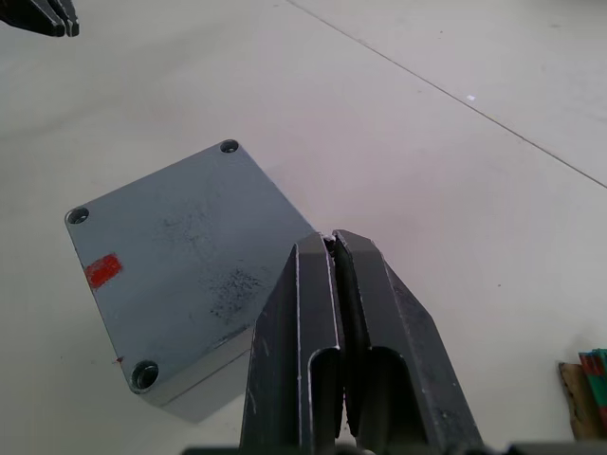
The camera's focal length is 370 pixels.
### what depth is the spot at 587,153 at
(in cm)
Estimated at 20.9cm.

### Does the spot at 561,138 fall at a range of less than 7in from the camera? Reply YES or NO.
NO

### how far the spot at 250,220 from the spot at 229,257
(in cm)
Somewhere around 1.6cm.

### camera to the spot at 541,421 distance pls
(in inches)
5.2in, roughly.

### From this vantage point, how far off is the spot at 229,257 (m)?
The camera is 0.118m from the spot at 229,257.

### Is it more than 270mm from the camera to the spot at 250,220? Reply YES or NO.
NO

